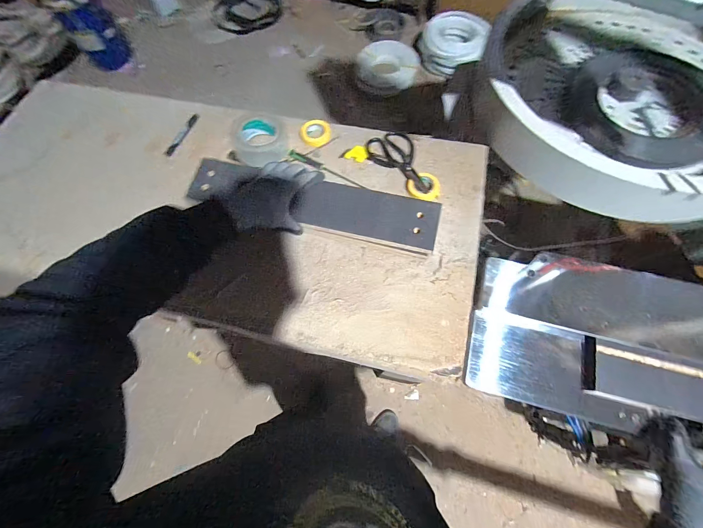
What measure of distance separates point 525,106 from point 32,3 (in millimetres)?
2511

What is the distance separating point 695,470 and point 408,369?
1.313ft

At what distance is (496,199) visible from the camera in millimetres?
1375

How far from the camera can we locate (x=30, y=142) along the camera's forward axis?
27.13 inches

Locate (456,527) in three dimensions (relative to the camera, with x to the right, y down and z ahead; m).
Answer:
(0.414, 1.036, 1.216)

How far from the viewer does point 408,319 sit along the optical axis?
556 millimetres

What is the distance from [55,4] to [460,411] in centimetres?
294.5

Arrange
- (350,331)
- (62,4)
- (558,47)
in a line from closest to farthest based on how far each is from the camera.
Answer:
(350,331)
(558,47)
(62,4)

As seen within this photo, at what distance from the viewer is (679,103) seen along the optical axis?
0.664m

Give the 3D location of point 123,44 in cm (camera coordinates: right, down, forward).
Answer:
(-138.9, -133.2, 188.2)

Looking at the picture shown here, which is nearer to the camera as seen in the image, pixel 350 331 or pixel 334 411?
pixel 350 331

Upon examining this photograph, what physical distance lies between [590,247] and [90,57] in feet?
8.747

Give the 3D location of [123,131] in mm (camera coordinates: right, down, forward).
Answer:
(-561, -327, 762)

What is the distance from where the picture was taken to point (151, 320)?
1.357m

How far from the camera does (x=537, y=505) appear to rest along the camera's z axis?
1.238 meters

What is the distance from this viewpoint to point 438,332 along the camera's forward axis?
54.8cm

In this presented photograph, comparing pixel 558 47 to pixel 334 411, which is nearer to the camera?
pixel 558 47

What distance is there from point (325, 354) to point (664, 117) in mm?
869

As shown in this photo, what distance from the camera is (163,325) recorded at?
139.7cm

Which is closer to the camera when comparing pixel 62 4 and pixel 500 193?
pixel 500 193

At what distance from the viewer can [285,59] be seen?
226.1cm

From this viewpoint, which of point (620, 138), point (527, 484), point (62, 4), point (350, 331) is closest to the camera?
point (350, 331)

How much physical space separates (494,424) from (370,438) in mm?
530
